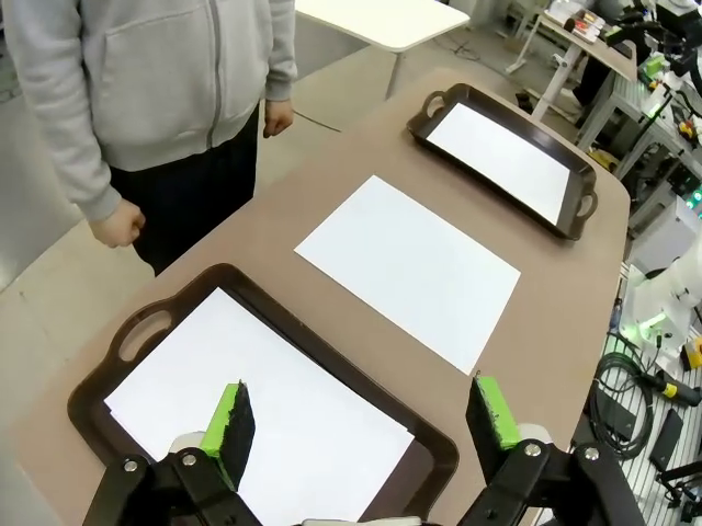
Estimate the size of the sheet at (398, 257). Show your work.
Real span ≈ 29.7 cm
Edge pixels: (333, 212), (496, 325)
Apparent span = √((496 − 333)² + (325 − 212)²) = 198 px
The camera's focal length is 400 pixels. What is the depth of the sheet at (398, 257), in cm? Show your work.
Distance = focal length × real span ÷ apparent span = 400 × 29.7 ÷ 198 = 60.0 cm
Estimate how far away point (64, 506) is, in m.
0.31
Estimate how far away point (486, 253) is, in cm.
61.6
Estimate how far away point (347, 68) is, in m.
2.42
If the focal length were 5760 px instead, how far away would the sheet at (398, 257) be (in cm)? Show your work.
Distance = focal length × real span ÷ apparent span = 5760 × 29.7 ÷ 198 = 864.0 cm
